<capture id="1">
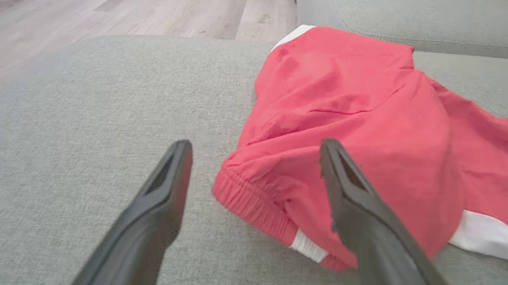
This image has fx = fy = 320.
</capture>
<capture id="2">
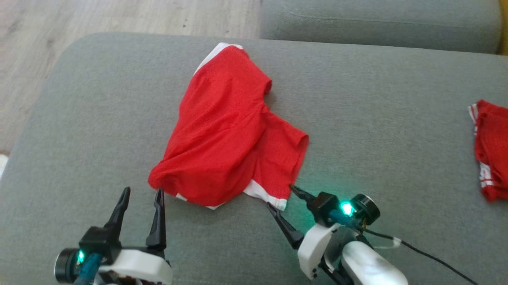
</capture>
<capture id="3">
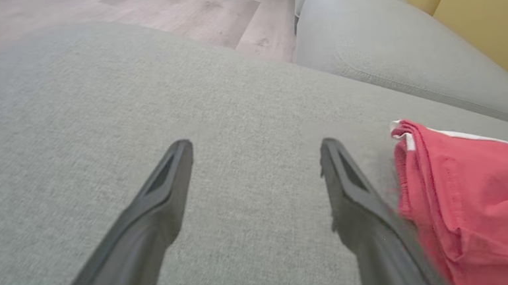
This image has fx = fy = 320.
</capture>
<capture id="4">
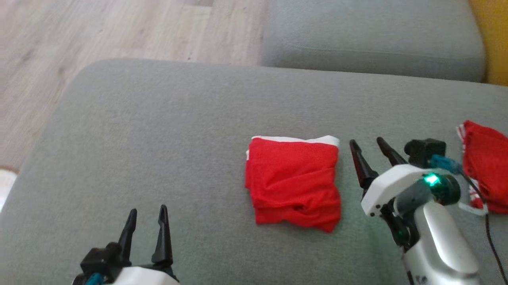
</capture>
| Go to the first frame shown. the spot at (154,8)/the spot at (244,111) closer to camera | spot at (244,111) |
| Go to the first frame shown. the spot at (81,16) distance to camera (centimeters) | 147.1 |
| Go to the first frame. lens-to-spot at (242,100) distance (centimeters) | 31.6 |
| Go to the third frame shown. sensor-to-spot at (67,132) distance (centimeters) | 25.0 |
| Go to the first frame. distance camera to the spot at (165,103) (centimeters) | 31.1 |
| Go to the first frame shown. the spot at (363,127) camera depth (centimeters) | 20.3 |
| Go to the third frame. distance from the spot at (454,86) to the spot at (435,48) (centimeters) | 18.5 |
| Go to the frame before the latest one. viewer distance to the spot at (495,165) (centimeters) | 24.1 |
